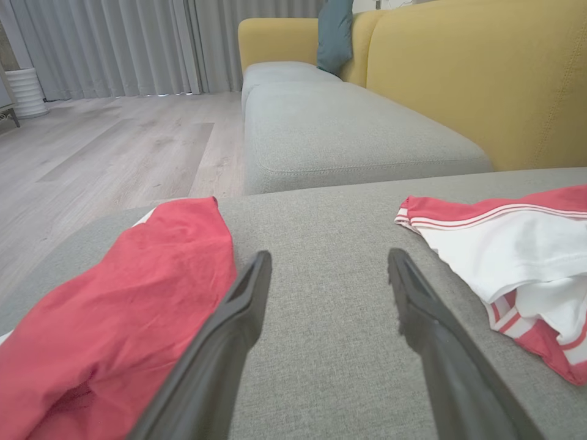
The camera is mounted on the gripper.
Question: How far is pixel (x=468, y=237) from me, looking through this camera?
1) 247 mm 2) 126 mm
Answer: 1

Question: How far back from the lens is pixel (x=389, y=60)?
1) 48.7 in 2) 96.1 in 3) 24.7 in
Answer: 1

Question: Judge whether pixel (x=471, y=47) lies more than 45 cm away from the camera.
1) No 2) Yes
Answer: 2

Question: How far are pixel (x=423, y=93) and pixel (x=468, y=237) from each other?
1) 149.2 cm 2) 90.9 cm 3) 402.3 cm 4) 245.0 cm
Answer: 2

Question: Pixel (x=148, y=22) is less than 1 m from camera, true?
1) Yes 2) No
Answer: 2

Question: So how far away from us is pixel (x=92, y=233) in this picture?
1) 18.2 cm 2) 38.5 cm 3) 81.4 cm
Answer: 2

